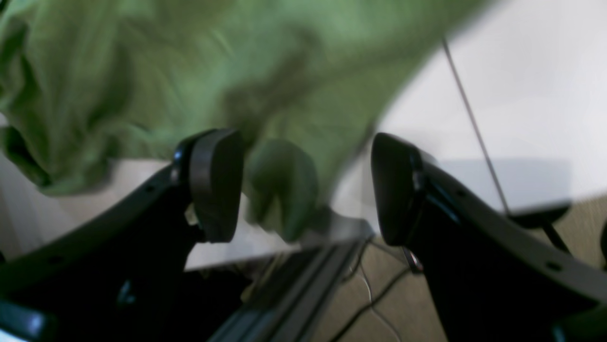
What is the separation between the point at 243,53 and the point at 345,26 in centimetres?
5.2

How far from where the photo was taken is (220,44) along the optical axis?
14.0cm

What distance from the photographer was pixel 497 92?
101mm

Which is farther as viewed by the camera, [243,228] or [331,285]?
[331,285]

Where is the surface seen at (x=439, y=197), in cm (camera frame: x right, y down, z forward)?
(3.8, 0.7, 7.3)

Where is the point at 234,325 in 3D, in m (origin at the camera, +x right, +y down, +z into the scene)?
(-0.064, 0.141, 0.238)

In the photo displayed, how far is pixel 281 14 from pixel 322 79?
0.036 meters

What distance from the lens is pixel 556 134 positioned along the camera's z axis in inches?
3.80

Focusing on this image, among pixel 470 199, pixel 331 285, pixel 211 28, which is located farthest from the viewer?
pixel 331 285

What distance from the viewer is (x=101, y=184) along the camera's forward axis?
0.254 m

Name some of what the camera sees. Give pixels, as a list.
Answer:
- t-shirt [280, 185]

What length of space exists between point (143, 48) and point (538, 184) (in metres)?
0.222

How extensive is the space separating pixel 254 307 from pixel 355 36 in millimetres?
247

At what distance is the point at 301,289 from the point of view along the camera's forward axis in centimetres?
28.6

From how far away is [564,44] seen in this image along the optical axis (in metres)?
0.089

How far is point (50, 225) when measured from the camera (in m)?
0.363

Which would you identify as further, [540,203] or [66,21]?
[66,21]

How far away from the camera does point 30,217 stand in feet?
1.289
